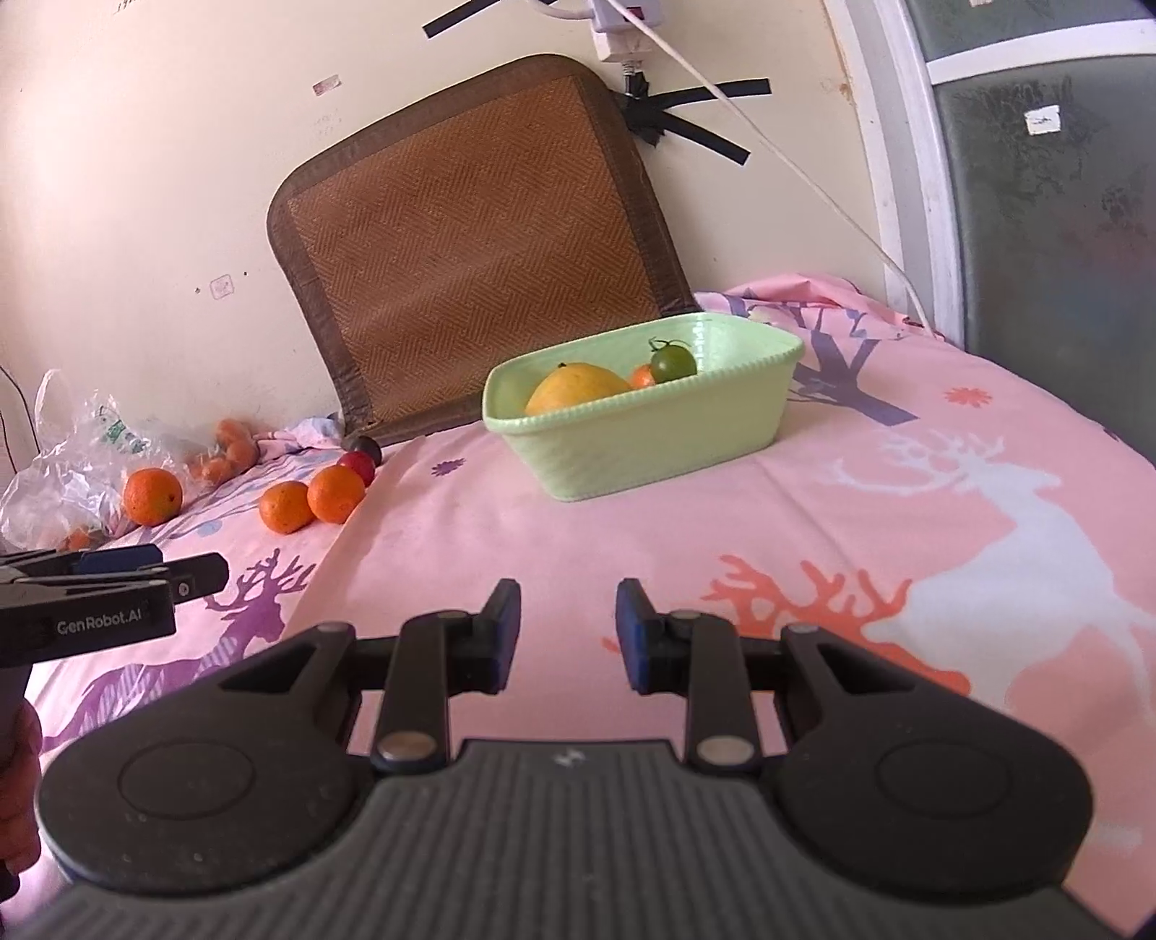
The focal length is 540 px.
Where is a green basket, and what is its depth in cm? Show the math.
Location: (651, 447)
Edge pixels: (503, 440), (797, 362)
Apparent span = sqrt((797 - 503)**2 + (440 - 362)**2) = 304 px
True span ~ 14.8 cm
Distance from the camera = focal length * true span / apparent span = 540 * 14.8 / 304 = 26.3 cm
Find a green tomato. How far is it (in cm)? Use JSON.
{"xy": [674, 361], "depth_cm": 29.7}
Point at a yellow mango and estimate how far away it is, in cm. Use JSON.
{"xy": [579, 386], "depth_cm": 25.9}
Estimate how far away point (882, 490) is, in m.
0.209
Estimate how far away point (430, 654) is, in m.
0.080
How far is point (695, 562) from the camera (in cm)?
20.6
